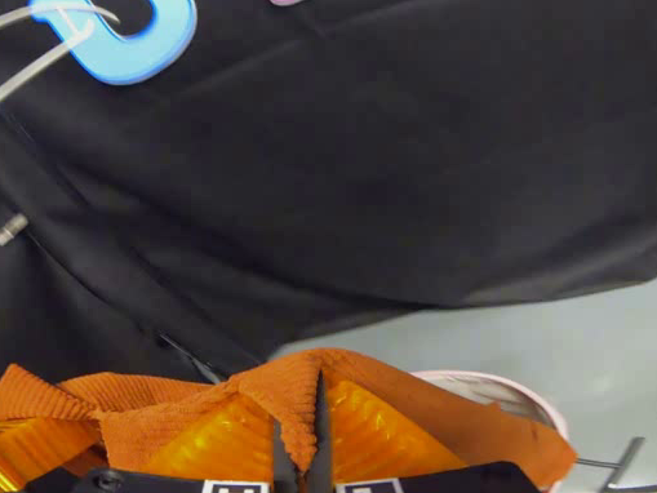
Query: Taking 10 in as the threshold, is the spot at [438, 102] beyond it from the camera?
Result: yes
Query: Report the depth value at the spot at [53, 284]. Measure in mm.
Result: It's about 954 mm away.
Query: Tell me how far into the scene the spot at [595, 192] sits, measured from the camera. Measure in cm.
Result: I'd estimate 73.3 cm.
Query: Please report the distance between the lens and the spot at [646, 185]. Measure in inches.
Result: Approximately 27.8 in.
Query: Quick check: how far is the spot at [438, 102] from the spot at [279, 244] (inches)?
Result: Estimated: 19.8 in.
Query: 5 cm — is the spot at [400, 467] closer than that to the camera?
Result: no
